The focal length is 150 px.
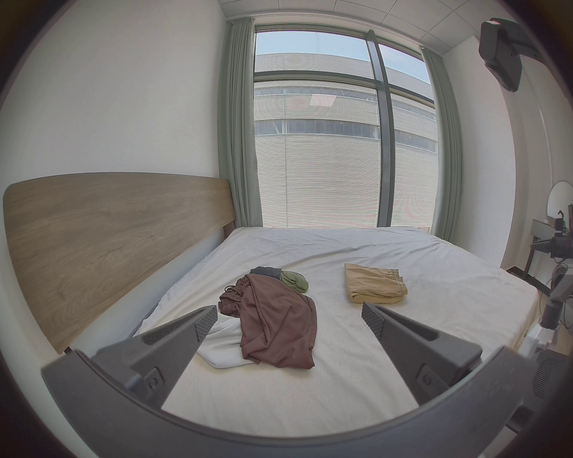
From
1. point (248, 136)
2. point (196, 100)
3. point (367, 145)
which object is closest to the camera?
point (196, 100)

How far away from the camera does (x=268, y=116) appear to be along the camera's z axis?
1360mm

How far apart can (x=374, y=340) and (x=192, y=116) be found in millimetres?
1472

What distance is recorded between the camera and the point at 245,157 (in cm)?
128.4

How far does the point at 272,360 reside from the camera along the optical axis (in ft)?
0.949

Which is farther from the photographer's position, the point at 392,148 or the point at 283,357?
the point at 392,148

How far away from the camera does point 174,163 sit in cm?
68.9

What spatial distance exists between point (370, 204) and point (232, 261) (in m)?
1.537

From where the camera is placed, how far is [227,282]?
60.4 centimetres

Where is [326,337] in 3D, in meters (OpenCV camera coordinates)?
(0.113, 0.302, 0.372)

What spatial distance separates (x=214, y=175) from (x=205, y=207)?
445 millimetres

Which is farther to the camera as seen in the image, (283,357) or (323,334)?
(323,334)

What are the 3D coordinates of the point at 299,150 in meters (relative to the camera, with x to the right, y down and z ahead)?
(0.129, -0.800, 1.448)

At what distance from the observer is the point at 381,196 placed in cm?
154.8

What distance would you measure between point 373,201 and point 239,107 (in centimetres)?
167.0

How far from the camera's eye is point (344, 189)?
1.549m

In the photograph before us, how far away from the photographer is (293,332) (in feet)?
1.225

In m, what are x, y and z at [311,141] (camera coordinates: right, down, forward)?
(0.248, -0.893, 1.427)

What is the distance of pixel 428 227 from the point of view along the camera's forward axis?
59.86 inches

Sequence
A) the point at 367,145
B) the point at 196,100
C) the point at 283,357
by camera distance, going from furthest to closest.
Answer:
the point at 367,145
the point at 196,100
the point at 283,357

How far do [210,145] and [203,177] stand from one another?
0.404 meters

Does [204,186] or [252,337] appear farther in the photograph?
[204,186]

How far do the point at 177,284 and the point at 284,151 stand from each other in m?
1.431
